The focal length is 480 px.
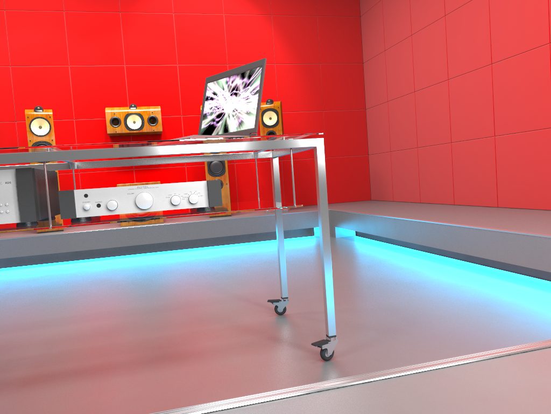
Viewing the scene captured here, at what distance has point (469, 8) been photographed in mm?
3493

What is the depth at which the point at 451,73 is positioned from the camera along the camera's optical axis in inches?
148

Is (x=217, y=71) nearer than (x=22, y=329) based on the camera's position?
No

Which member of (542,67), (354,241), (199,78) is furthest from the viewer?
(199,78)

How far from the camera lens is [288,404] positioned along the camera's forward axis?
26.2 inches

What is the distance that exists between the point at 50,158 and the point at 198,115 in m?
3.65

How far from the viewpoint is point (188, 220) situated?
13.8 ft

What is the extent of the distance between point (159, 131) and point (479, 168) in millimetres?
2816

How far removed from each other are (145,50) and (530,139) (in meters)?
3.47

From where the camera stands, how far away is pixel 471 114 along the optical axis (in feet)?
11.7

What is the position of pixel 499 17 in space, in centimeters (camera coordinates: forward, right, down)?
(321, 151, -127)

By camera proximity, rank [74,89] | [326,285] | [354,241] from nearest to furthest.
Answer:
[326,285], [354,241], [74,89]

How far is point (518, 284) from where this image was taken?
2.19m

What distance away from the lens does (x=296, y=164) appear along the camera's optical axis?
5069mm

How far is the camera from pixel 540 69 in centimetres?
292

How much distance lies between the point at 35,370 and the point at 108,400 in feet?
1.37

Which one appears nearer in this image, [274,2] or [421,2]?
[421,2]

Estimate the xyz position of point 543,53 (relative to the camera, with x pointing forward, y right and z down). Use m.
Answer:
(2.89, 1.62, -0.93)

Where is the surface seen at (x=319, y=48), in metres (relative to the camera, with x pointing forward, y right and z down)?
(5.09, 0.47, -1.68)

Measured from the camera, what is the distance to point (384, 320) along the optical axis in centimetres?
181

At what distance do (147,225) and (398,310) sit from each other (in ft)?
8.71

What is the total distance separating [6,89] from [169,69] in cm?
148

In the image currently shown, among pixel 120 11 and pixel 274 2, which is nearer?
pixel 120 11
